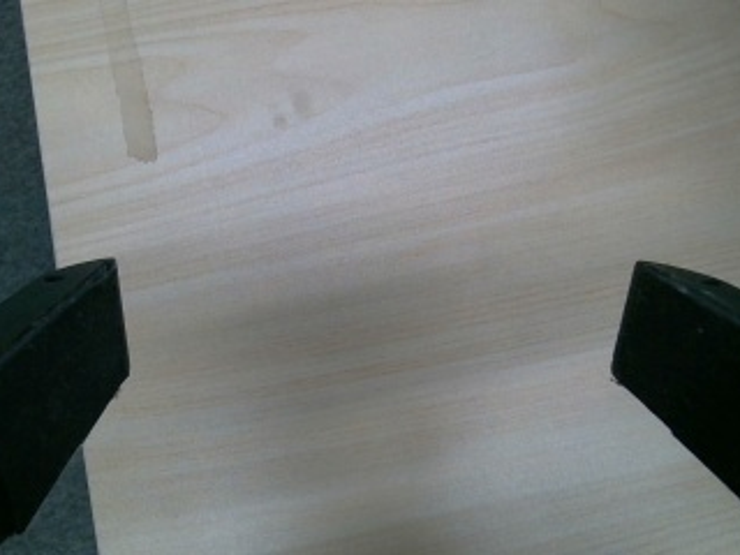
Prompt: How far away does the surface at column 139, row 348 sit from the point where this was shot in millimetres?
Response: 146

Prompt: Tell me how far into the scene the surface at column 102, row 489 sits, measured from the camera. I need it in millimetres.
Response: 140

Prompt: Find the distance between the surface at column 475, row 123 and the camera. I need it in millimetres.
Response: 162

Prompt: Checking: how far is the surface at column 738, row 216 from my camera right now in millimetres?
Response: 163

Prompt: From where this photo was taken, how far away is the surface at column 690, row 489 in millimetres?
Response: 151

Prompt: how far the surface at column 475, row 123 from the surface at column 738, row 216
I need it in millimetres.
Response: 86

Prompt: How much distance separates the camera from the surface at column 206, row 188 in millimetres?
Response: 154

